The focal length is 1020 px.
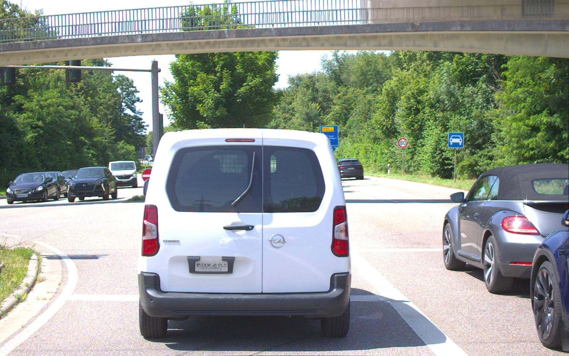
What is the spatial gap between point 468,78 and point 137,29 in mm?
26209

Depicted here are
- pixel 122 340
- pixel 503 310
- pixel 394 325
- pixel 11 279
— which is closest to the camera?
pixel 122 340

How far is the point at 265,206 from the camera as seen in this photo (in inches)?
314

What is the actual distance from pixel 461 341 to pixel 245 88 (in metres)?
39.8

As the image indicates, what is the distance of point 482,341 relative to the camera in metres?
8.77

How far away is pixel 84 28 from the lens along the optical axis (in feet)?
128

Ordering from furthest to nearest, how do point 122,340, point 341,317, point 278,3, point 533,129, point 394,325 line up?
1. point 533,129
2. point 278,3
3. point 394,325
4. point 122,340
5. point 341,317

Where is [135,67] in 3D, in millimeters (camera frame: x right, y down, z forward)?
(-6077, -4376, 42052)

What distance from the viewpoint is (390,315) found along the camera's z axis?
10.1 meters

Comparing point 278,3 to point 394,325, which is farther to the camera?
point 278,3

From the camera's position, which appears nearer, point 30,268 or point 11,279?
point 11,279

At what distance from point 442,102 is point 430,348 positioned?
54.8 metres

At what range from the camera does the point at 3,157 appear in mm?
71280

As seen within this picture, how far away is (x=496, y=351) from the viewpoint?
27.1 feet

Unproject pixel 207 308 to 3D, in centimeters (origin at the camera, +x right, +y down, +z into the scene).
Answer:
(-59, 103, 785)

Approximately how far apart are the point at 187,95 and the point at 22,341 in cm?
4024

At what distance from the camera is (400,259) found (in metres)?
16.0

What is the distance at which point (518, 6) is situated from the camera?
122ft

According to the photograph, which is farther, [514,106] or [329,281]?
[514,106]

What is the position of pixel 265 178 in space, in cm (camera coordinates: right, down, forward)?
(-14, 3, 800)

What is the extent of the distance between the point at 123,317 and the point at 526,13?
3235 cm

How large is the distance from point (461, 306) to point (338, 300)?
3205mm

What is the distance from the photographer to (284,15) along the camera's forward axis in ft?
120
